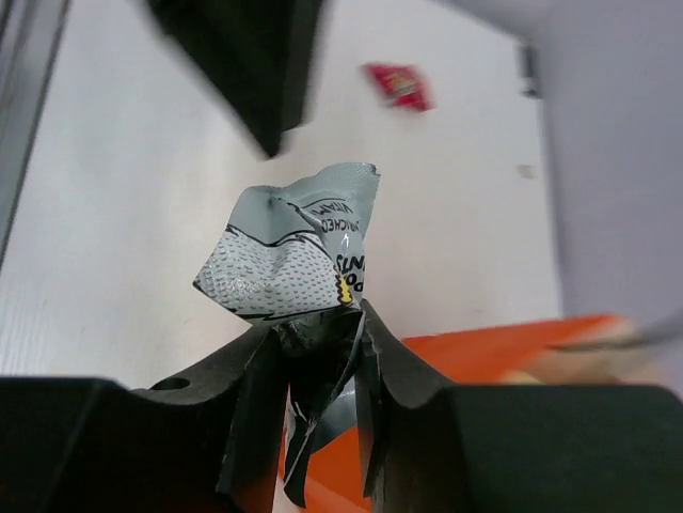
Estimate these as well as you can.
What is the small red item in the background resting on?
The small red item is resting on a white surface.
What's the z-distance of point (142, 319) from the camera, in millimeters?
399
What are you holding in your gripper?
A crumpled silver-grey wrapper
How far away does the crumpled silver-grey wrapper located at (300, 252) sit from the point where this was shot, in millimeters?
109
Which of point (379, 88) and point (93, 151) is the camera farther from?
point (379, 88)
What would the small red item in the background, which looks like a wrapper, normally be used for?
It would normally be used to package something, such as a snack or sweet.
Tell me the distance between the camera and the pink-red wrapper located at (397, 84). (in millimeters)
593
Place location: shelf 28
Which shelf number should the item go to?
Shelf 28
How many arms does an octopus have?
Eight arms
